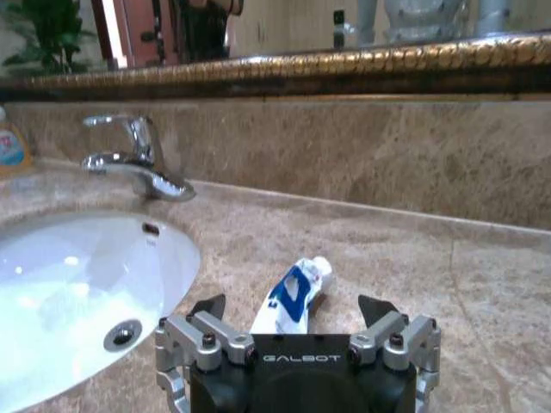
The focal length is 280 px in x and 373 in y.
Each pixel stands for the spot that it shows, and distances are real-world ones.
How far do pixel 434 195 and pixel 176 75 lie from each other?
481 mm

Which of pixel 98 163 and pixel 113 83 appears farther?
pixel 113 83

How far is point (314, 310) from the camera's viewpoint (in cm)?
27.8

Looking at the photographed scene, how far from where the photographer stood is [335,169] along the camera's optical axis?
1.491ft

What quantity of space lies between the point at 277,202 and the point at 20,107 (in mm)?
856

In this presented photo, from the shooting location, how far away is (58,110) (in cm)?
74.5

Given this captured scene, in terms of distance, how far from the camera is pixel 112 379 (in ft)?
0.749

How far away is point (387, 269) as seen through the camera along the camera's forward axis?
322mm

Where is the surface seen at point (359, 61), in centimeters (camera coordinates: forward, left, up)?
(39.4, -11.4, 16.1)

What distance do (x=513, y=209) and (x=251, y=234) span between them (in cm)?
34.7

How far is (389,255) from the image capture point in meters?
0.342

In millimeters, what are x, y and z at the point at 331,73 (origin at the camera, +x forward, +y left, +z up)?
(417, -80, 157)

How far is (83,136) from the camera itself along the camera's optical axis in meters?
0.723

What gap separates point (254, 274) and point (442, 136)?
0.942 ft

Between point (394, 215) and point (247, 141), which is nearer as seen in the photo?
point (394, 215)

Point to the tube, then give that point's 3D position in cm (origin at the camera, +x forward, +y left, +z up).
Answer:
(290,301), at (24.6, -1.1, -5.7)

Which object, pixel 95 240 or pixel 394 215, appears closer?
pixel 394 215

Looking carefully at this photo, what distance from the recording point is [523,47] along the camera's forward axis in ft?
1.042
